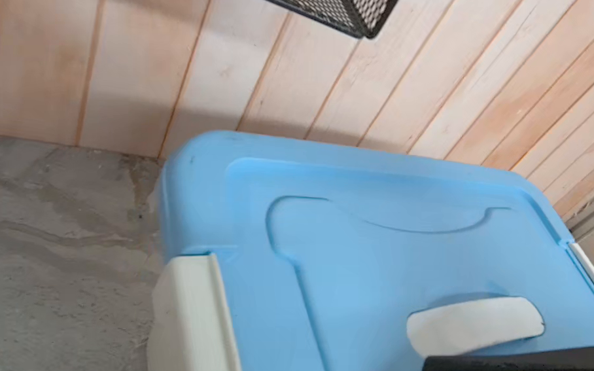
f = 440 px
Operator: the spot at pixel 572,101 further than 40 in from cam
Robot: no
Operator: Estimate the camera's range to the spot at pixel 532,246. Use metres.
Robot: about 0.313 m
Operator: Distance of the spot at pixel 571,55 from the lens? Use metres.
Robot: about 0.500 m
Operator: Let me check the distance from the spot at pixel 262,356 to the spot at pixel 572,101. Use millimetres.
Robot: about 569 mm
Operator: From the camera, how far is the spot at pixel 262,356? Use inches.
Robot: about 6.8 in
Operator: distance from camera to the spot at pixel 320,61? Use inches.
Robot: about 16.5 in
